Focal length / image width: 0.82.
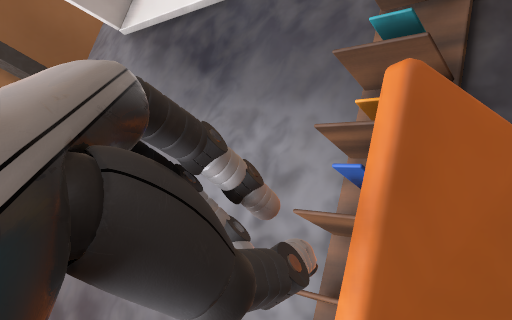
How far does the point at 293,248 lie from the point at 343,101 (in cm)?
26.5

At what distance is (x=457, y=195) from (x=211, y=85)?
38.0 cm

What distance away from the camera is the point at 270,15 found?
0.513 metres

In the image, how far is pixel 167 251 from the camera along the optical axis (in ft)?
0.289

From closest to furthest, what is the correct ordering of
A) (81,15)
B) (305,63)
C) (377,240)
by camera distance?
1. (377,240)
2. (305,63)
3. (81,15)

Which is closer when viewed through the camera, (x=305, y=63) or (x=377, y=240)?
(x=377, y=240)

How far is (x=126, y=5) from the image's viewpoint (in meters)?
0.757

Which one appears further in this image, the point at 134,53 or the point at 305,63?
the point at 134,53

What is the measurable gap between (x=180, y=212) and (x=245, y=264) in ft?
0.102

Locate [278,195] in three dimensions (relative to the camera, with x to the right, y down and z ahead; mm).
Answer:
(21, 33, 393)

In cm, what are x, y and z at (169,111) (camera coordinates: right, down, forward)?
(-3.0, -1.7, 14.5)

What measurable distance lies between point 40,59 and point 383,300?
220.1cm

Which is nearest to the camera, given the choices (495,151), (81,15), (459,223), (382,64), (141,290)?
(141,290)

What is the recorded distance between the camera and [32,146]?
0.240 ft

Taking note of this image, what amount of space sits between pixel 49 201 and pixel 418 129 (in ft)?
0.548

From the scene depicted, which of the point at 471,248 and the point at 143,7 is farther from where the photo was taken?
the point at 143,7

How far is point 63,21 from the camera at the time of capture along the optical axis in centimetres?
209.4

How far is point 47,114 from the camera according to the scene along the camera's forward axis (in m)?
0.084

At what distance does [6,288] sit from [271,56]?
1.459 feet

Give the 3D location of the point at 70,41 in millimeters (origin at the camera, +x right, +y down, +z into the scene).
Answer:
(-931, -595, 2120)

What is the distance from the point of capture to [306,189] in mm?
376

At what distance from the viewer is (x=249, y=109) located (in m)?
0.468

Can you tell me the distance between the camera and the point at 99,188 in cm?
8.2
